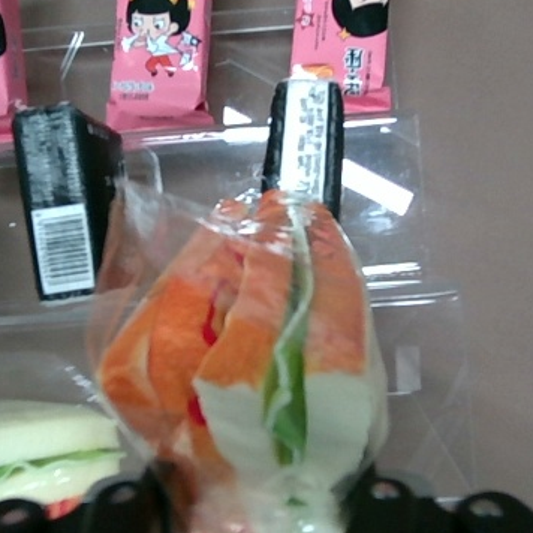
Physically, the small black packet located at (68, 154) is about 7.3 centimetres in length.
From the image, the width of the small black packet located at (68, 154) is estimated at 3.3 centimetres.
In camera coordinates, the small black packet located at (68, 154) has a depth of 21.7 centimetres.
